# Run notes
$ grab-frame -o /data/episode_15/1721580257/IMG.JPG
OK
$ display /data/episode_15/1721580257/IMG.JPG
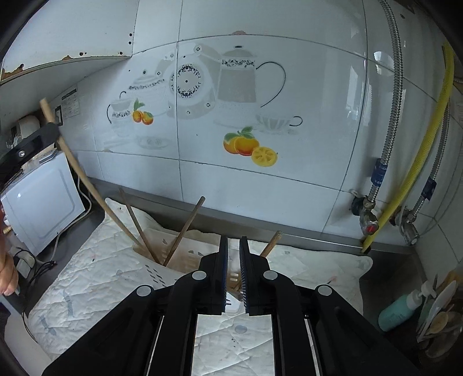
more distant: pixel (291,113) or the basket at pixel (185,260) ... basket at pixel (185,260)
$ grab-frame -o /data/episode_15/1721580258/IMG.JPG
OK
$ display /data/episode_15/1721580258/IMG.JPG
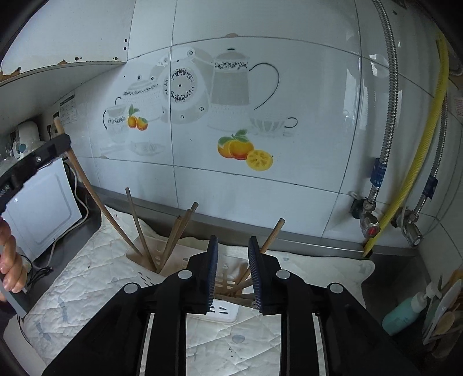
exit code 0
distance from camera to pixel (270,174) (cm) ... 30.7
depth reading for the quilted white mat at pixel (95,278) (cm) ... 31.6
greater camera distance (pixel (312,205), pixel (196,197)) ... pixel (196,197)
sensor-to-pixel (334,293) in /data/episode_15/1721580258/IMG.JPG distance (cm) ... 6.0
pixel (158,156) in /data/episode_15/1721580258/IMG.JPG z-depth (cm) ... 35.6
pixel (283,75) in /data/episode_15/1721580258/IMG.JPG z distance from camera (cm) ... 21.8
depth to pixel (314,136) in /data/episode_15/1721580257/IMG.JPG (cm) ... 25.9
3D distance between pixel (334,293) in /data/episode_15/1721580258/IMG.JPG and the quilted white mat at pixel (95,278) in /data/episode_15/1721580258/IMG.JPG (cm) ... 49.0
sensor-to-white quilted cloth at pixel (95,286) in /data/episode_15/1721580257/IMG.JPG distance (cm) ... 29.7
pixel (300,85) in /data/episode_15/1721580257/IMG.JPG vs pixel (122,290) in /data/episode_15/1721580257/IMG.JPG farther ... pixel (122,290) in /data/episode_15/1721580257/IMG.JPG
